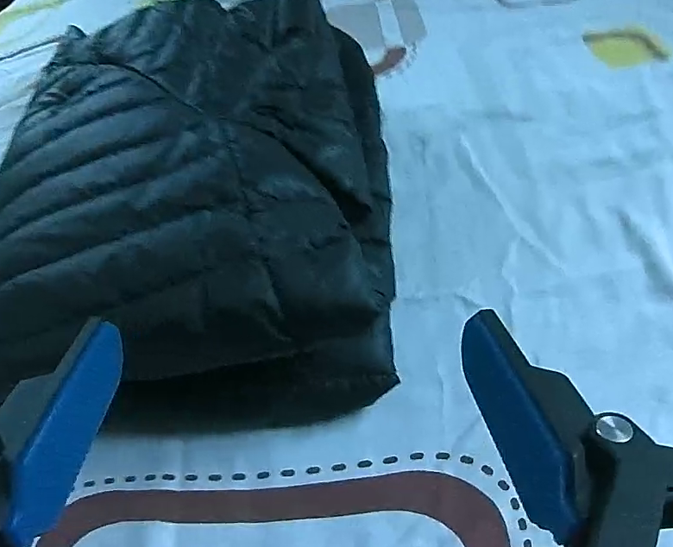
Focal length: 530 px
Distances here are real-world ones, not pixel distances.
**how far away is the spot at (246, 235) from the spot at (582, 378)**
Approx. 18.2 centimetres

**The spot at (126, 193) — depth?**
Approx. 23.6 centimetres

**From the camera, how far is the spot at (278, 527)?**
Approx. 22.7 centimetres

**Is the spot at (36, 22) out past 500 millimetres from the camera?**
Yes

